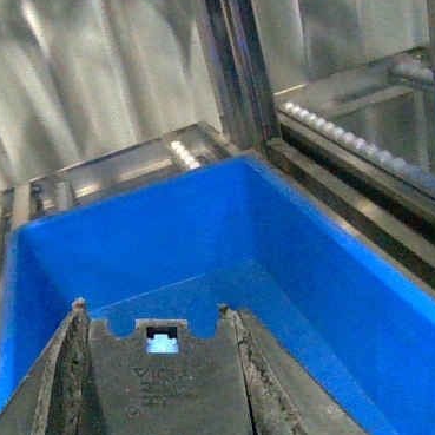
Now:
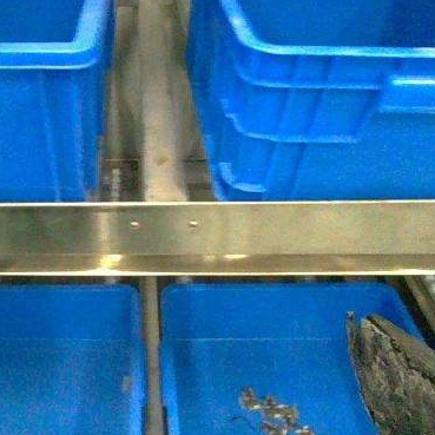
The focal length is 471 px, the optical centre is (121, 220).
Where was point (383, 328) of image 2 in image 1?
on the gripper
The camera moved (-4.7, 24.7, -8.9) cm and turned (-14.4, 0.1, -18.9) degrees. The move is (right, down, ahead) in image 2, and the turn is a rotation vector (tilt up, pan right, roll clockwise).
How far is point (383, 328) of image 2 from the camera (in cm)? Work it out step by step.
Match in image 1: it moves with the camera, so can't triangulate
Depth by eye: about 9.0 cm
